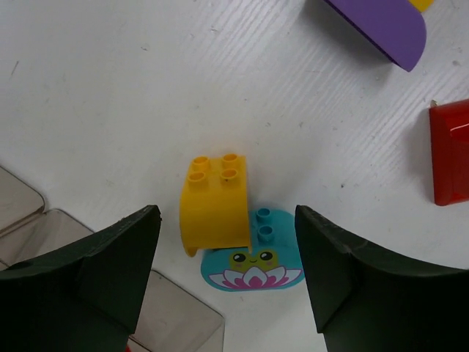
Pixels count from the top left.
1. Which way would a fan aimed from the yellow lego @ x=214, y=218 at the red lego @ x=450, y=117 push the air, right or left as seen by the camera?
right
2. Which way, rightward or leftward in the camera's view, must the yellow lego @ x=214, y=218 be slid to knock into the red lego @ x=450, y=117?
rightward
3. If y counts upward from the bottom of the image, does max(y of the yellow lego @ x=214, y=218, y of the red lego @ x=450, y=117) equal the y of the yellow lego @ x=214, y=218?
no
